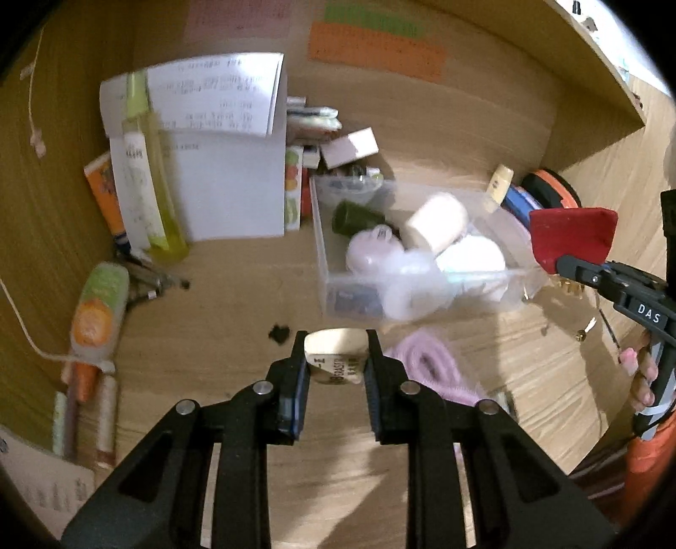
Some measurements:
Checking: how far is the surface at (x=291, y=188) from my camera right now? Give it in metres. 0.289
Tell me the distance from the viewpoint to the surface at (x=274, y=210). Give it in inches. 11.5
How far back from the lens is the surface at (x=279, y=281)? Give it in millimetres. 264
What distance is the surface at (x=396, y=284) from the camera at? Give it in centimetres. 19.0
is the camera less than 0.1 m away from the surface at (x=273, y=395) yes
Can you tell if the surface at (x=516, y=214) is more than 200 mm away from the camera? yes
